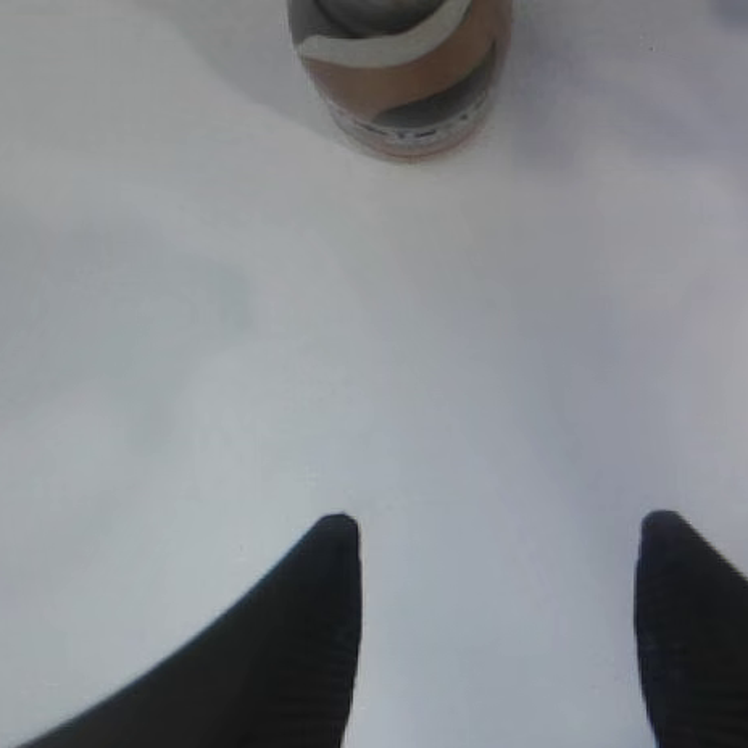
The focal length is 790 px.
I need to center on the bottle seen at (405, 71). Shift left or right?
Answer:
left
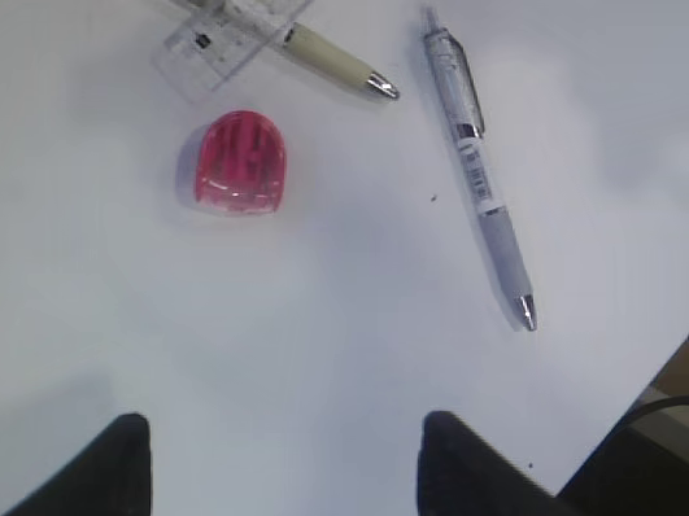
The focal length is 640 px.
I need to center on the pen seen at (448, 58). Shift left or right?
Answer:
right
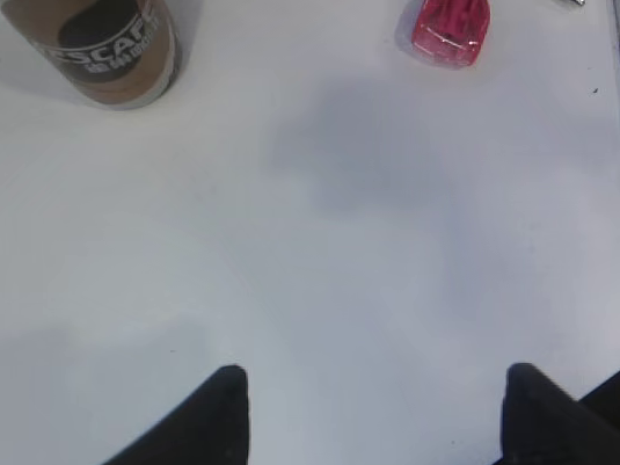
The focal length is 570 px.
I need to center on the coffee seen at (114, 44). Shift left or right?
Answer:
left
